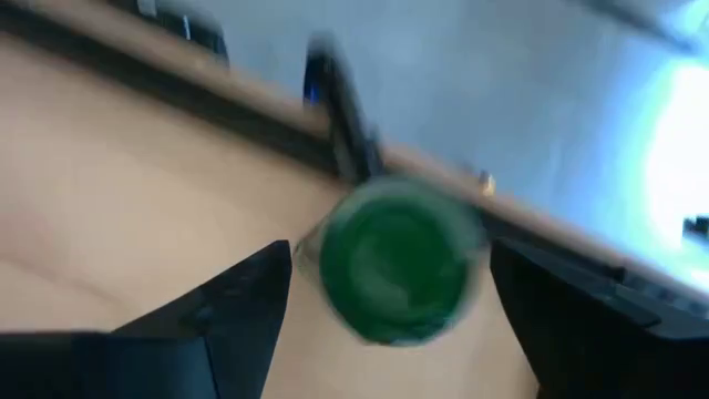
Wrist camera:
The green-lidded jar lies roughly 0.5 inches from the fingertips.
